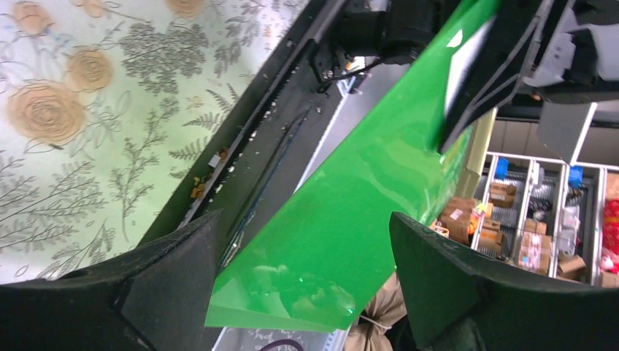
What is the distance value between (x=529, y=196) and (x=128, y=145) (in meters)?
4.454

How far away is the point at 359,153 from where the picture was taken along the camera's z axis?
6.44 inches

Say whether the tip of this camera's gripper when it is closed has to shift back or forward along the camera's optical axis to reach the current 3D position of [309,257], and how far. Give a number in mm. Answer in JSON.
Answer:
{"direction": "forward", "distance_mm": 28}

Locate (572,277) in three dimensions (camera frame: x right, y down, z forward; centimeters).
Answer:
(252.8, 95.2, 299.8)

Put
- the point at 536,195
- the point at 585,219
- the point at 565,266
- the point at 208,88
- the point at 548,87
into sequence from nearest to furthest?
the point at 208,88 < the point at 548,87 < the point at 565,266 < the point at 585,219 < the point at 536,195

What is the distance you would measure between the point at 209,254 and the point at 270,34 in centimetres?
31.0

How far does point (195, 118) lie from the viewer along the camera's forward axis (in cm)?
30.1

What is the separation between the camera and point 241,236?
378 mm

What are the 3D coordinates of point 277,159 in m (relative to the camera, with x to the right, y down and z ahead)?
(-0.044, -0.026, 0.413)

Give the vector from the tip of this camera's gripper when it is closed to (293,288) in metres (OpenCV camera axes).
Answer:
(-0.008, 0.045, 0.032)

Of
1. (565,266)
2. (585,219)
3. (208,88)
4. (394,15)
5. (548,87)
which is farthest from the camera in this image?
(585,219)

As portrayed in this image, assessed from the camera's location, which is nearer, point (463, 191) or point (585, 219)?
point (463, 191)

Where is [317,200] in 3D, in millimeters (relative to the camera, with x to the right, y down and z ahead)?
(3, 11, 158)

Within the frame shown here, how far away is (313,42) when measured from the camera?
1.429 feet

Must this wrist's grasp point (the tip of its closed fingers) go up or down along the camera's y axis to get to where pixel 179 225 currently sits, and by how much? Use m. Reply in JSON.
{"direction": "down", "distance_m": 0.030}

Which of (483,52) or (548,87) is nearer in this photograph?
(483,52)

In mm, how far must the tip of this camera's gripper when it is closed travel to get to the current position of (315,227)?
20

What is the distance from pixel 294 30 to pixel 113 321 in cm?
42.5

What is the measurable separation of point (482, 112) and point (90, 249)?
12.70 inches

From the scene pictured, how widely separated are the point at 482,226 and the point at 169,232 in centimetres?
405.1

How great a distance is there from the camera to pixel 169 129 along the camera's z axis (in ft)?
0.919

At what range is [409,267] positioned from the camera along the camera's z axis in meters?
0.120

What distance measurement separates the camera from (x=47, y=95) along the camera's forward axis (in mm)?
204

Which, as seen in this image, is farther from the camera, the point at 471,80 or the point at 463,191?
the point at 463,191

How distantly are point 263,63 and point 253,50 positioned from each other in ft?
0.067

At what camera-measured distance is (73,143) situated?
22.0 cm

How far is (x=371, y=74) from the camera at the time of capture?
597mm
